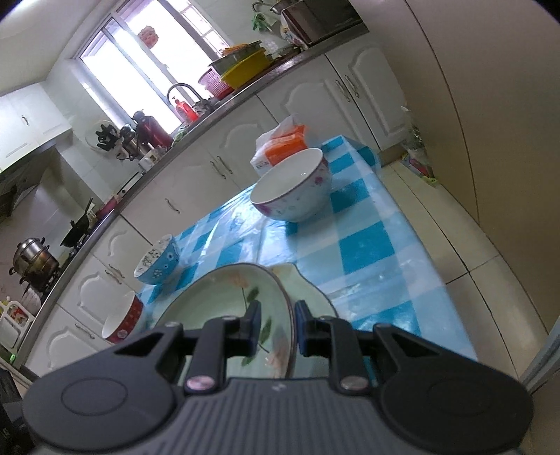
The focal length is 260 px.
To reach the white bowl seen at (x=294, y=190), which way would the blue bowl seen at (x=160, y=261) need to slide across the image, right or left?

right

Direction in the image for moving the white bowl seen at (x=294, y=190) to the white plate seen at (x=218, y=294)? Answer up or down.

down

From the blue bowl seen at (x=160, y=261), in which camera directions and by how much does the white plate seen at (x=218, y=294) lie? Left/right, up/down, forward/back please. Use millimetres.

right: 167; down: 9; back: 242

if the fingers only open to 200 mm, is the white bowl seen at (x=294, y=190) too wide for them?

nope

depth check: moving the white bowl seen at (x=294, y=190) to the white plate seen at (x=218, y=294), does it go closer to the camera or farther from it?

closer

